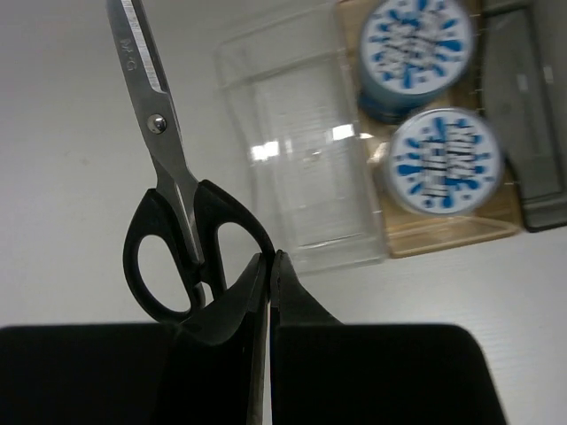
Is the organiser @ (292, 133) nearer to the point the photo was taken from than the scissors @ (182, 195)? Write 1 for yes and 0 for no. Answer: 0
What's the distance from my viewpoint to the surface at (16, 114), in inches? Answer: around 12.5 in
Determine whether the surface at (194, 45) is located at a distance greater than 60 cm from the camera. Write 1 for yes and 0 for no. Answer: 0
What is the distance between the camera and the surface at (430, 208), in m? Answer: around 0.208 m
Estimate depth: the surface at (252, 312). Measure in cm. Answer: around 8.3 cm
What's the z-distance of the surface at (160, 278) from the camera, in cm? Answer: around 30.9 cm
